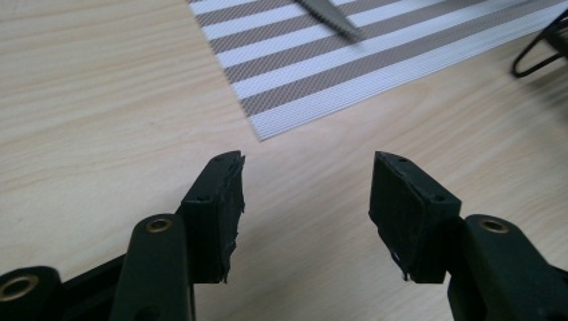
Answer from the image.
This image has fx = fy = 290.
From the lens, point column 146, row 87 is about 6in away.
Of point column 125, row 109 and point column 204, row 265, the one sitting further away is point column 125, row 109.
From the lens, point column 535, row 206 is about 5in away.
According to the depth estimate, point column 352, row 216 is 5in from the camera.
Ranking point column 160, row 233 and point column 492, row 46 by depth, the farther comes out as point column 492, row 46.
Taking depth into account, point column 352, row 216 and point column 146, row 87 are 5in apart.
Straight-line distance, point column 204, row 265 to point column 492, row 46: 8in.
